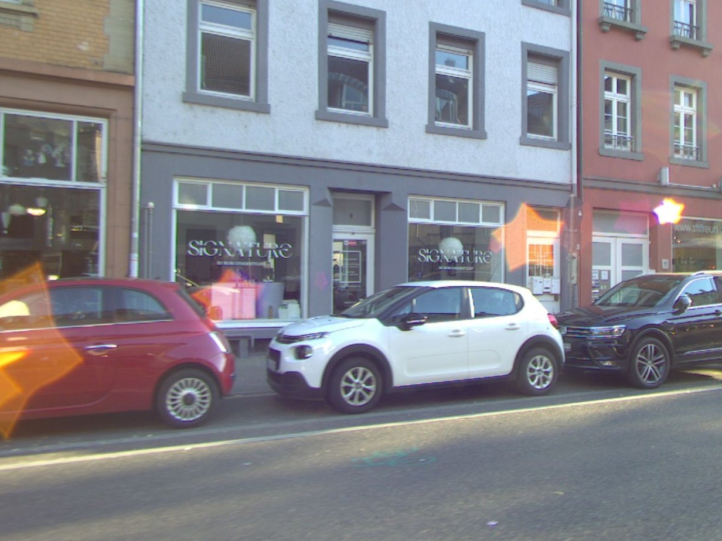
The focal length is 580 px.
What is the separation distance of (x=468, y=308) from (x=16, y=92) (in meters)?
7.58

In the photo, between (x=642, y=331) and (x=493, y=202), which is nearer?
(x=642, y=331)

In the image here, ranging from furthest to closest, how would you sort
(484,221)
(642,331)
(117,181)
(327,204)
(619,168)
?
(619,168) > (484,221) > (327,204) > (117,181) > (642,331)

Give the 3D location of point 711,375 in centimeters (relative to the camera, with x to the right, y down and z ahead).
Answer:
(540, 156, 849)

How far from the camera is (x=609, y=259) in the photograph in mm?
13957

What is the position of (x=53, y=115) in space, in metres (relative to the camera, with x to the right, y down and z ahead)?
(-4.87, -2.38, 9.59)

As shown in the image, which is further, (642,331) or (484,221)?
(484,221)

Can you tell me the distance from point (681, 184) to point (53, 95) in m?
14.1

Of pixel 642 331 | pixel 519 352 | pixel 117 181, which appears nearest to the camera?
pixel 519 352

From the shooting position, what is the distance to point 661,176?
13861 millimetres

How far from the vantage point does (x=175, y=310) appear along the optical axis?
6.23 meters

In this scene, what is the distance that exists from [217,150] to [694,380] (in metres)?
8.41

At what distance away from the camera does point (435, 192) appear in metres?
11.9

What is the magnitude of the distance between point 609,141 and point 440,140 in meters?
4.88

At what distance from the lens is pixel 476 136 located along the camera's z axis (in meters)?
12.1

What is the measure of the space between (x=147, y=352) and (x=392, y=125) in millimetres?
7125

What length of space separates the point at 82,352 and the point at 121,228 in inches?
174

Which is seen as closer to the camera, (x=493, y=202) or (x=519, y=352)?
(x=519, y=352)

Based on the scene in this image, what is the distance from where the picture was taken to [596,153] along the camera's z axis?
13395 mm

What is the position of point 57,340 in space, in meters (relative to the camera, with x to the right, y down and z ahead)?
(-2.84, 0.63, 5.71)

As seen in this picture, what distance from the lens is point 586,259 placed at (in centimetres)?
1324

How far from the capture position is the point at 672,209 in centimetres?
1430

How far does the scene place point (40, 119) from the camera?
37.9 feet
